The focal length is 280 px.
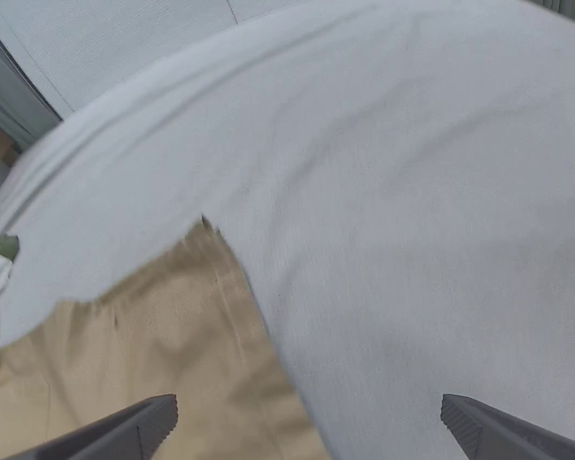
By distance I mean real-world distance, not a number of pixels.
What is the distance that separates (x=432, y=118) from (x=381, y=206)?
131mm

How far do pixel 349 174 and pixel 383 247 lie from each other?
8.3cm

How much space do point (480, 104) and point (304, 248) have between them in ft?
0.811

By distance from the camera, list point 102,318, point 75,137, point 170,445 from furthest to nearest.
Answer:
1. point 75,137
2. point 102,318
3. point 170,445

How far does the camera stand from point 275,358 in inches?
6.35

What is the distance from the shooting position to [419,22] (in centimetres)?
44.9

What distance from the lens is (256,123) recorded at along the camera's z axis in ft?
1.167

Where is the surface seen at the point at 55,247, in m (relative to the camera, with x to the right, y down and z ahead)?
(-0.364, 0.020, 0.375)

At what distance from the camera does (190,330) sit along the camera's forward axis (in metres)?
0.199

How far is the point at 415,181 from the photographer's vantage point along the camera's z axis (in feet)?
0.710

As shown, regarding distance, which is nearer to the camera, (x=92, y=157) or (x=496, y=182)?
(x=496, y=182)

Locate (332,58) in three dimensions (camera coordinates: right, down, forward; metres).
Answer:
(0.069, -0.279, 0.422)

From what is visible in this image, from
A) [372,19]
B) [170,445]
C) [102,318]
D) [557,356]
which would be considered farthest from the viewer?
[372,19]

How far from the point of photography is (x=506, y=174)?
7.51 inches

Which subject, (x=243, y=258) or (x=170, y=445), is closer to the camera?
(x=170, y=445)

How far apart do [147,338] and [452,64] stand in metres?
0.470

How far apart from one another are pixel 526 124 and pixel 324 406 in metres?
0.307

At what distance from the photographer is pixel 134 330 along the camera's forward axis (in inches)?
8.69

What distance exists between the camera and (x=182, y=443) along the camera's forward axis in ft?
0.496

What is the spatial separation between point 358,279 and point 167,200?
0.242 metres

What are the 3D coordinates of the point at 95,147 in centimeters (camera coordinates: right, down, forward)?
(-42.7, -18.8, 55.8)

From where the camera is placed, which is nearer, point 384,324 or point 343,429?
point 343,429

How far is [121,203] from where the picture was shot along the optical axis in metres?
0.363
